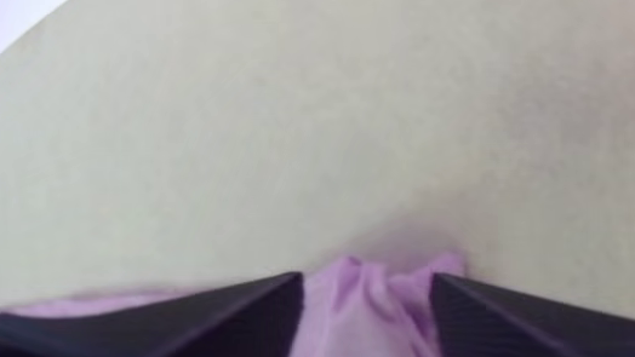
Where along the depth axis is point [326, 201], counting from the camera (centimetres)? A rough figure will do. 20 cm
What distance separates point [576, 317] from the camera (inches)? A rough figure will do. 2 in
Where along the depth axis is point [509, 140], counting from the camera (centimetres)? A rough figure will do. 18 cm
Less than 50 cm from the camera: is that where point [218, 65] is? yes
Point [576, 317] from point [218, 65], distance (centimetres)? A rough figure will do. 22 cm
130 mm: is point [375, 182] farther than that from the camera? yes
